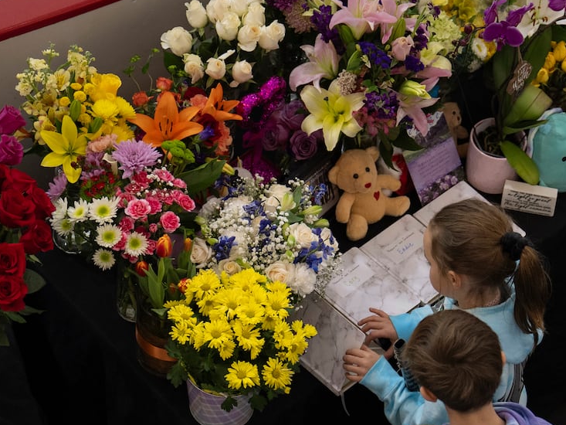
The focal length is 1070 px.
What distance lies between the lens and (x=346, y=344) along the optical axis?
222cm

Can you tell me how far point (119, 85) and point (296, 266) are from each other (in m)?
0.52

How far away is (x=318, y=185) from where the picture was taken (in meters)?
2.40

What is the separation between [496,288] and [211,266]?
0.56 m

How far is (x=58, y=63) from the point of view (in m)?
2.58

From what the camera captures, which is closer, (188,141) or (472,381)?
(472,381)

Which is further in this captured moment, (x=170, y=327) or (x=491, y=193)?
(x=491, y=193)

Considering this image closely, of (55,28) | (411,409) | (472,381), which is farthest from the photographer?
(55,28)

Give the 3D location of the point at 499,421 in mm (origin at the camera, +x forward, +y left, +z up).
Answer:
(1831, -376, -363)

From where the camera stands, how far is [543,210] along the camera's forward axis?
101 inches

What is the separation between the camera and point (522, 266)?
6.53 feet

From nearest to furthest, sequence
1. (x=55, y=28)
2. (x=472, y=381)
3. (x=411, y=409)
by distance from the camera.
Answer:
(x=472, y=381), (x=411, y=409), (x=55, y=28)

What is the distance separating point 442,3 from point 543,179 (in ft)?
1.67

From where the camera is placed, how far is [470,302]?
2.09 meters

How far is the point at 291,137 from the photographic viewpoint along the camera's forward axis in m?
2.31

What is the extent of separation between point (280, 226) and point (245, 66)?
0.36 metres

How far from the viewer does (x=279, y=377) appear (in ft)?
6.29

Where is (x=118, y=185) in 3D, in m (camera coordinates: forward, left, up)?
(2.05, 0.31, 0.05)

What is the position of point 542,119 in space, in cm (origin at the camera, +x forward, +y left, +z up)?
(256, -62, 22)

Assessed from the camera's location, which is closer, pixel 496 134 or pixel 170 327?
pixel 170 327

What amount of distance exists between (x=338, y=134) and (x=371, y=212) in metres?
0.30

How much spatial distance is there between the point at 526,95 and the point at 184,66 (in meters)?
0.81

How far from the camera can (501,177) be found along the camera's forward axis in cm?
258
